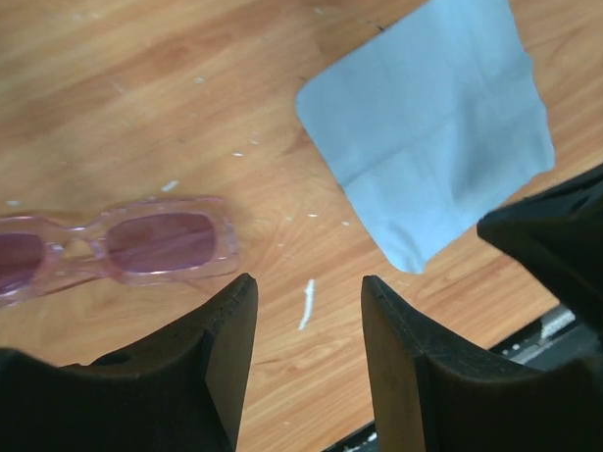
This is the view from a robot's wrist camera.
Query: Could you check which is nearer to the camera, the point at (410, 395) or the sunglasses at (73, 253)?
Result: That would be the point at (410, 395).
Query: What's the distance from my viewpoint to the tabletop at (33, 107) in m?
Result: Close to 0.191 m.
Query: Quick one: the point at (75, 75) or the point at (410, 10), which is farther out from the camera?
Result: The point at (410, 10) is the more distant one.
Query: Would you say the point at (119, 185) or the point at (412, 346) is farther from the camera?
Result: The point at (119, 185) is farther.
